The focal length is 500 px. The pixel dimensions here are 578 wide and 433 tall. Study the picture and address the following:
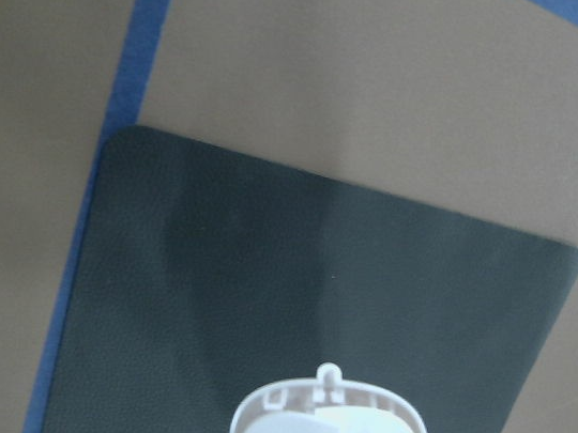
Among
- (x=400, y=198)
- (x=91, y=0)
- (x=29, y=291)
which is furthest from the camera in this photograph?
(x=400, y=198)

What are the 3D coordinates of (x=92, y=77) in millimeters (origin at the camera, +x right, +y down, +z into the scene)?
(-61, -43, 156)

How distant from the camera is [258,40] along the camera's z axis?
164mm

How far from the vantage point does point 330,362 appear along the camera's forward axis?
8.21 inches

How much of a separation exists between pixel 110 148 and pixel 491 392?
20.2cm

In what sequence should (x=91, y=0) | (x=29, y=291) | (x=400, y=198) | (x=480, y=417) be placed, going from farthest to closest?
(x=480, y=417) > (x=400, y=198) > (x=29, y=291) > (x=91, y=0)

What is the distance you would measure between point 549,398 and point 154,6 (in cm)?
25.1

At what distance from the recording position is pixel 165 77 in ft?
0.53

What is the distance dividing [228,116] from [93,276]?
0.07 m

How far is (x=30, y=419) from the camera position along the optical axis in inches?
7.34

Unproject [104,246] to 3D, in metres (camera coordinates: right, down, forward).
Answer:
(-0.064, 0.010, 0.173)

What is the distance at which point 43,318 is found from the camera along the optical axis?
0.577ft

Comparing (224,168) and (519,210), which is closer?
(224,168)

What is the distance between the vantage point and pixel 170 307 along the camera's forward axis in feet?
0.61

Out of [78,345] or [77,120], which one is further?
[78,345]

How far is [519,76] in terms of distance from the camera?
7.46 inches

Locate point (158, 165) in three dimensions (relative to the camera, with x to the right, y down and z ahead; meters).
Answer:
(-0.044, -0.017, 0.168)

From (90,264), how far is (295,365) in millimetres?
91

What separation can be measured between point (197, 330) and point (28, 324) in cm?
6.0

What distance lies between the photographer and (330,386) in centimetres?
14.5

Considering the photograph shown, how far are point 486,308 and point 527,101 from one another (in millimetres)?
90

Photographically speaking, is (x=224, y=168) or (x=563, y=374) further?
(x=563, y=374)

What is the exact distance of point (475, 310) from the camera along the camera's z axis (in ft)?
0.72
